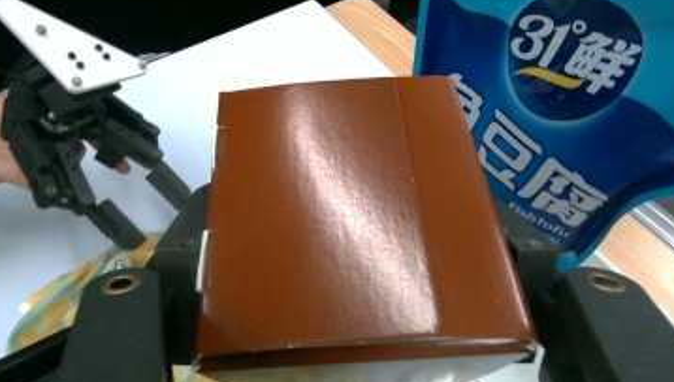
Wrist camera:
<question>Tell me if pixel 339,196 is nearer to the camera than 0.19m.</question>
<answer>yes</answer>
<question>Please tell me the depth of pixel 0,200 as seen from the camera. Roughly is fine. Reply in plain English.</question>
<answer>Roughly 0.42m from the viewpoint.</answer>
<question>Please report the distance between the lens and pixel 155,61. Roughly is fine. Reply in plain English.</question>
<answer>The depth is 0.53m.</answer>
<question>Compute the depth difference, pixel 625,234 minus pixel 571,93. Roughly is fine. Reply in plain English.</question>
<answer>Pixel 625,234 is 0.19m farther back.</answer>
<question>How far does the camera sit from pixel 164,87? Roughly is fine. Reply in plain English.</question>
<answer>It's about 0.50m away.</answer>
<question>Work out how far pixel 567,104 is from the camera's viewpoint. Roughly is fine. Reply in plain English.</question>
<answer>I'd say 0.21m.</answer>
